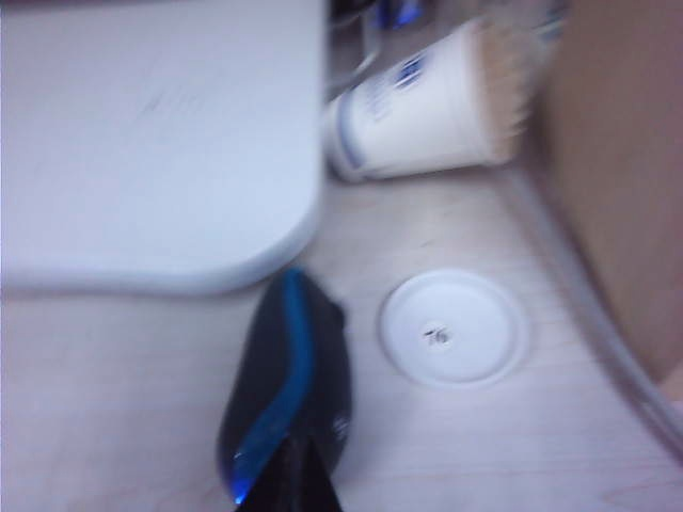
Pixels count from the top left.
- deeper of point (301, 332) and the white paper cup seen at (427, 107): the white paper cup seen at (427, 107)
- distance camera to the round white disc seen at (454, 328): 24.1 cm
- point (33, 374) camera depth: 24.9 cm
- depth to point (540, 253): 27.0 cm
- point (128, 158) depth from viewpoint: 26.3 cm
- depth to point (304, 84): 29.6 cm
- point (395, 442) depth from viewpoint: 21.1 cm
